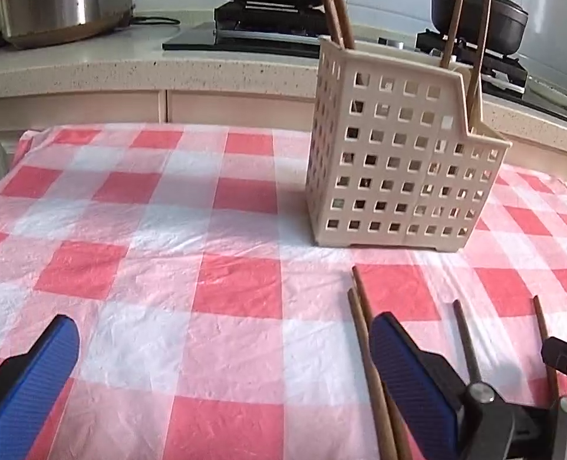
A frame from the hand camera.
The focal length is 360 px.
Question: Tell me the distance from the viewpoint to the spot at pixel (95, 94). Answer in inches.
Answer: The depth is 16.6 inches.

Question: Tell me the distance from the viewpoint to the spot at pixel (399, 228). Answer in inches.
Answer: The depth is 11.1 inches.

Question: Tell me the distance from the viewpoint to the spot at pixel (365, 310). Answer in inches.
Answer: The depth is 9.2 inches.

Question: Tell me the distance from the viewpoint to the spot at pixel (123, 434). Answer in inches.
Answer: The depth is 5.8 inches.

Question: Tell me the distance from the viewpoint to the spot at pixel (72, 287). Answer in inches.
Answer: The depth is 8.5 inches.

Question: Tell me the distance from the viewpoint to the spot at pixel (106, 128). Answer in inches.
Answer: The depth is 17.2 inches.

